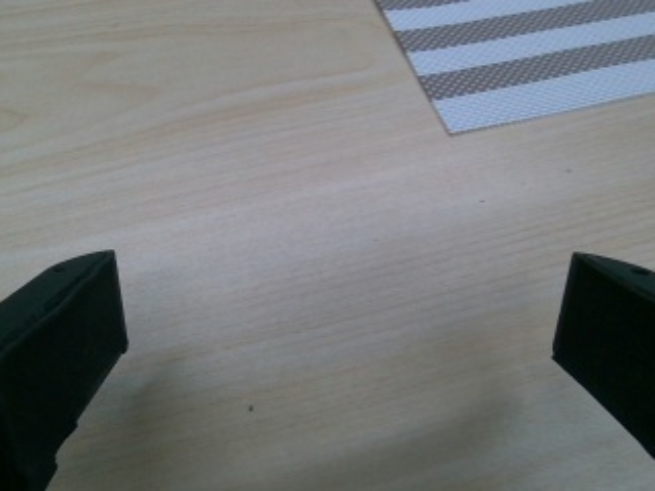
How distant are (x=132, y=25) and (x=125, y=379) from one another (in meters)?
0.127

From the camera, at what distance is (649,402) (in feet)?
0.238

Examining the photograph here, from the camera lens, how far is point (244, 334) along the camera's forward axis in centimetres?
10.8

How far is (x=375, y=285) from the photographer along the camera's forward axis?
0.383ft

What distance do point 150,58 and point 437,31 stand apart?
10.3cm

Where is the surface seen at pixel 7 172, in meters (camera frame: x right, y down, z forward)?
(-0.095, -0.021, 0.124)

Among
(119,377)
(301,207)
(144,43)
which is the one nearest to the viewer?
(119,377)

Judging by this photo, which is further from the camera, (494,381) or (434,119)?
(434,119)

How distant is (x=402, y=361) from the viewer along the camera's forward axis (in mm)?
108

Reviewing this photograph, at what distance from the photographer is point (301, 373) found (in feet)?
0.344

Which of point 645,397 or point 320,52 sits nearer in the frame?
point 645,397

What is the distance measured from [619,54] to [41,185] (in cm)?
19.8

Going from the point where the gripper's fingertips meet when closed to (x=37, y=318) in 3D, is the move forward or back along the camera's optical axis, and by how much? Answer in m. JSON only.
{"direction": "back", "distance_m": 0.052}

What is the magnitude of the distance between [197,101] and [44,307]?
9.7cm

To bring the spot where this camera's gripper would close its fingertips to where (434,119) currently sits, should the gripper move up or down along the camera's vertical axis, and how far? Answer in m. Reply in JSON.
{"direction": "up", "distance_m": 0.048}

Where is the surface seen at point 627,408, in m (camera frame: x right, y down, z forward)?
(0.050, 0.027, 0.076)

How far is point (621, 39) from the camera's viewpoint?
0.169 m

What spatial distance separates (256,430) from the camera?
9.8cm

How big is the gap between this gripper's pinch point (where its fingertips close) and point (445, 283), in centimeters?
2.9

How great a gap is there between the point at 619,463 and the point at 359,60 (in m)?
0.136

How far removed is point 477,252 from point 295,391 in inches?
2.41

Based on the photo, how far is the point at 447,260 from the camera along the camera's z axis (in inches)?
4.79

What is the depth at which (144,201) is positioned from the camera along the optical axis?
12.3cm

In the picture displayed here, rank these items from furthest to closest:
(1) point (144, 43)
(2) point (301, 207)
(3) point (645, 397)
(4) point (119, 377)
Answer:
(1) point (144, 43) > (2) point (301, 207) > (4) point (119, 377) > (3) point (645, 397)

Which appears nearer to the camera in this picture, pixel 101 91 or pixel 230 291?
pixel 230 291

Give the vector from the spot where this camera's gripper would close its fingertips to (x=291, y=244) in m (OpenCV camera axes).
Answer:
(-0.012, -0.008, 0.006)

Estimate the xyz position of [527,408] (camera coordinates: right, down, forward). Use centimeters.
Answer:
(4.6, 3.8, 10.5)
